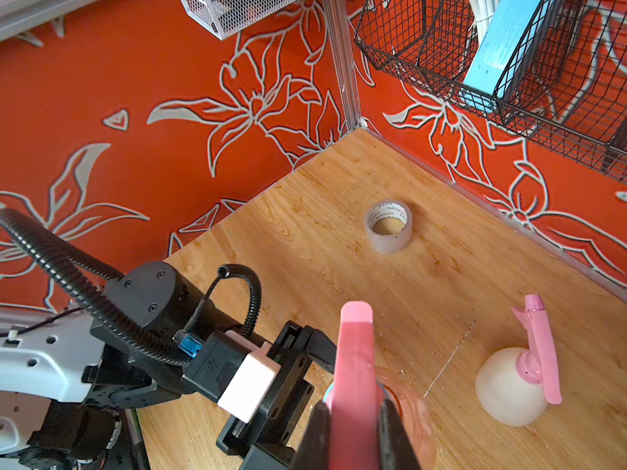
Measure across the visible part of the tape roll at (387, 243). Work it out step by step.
Real size: about 10.4 cm
Edges: (383, 201), (396, 252)
Size in pixels = sqrt((396 - 383)^2 + (252 - 201)^2) = 53 px
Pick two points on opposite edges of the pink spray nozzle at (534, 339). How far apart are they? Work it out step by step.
Real size: about 8.5 cm
Edges: (529, 294), (539, 383)
Size in pixels = sqrt((539 - 529)^2 + (383 - 294)^2) = 90 px
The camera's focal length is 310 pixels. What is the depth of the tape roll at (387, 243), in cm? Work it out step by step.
Distance = focal length * real size / size in pixels = 310 * 10.4 / 53 = 60.8 cm
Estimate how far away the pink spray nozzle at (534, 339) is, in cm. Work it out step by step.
Distance = focal length * real size / size in pixels = 310 * 8.5 / 90 = 29.3 cm
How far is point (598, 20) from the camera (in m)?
0.34
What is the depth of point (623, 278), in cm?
49.9
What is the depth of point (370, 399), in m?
0.09
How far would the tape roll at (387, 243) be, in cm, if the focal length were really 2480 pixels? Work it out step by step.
Distance = focal length * real size / size in pixels = 2480 * 10.4 / 53 = 486.6 cm
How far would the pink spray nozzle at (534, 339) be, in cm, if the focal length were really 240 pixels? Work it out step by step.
Distance = focal length * real size / size in pixels = 240 * 8.5 / 90 = 22.7 cm
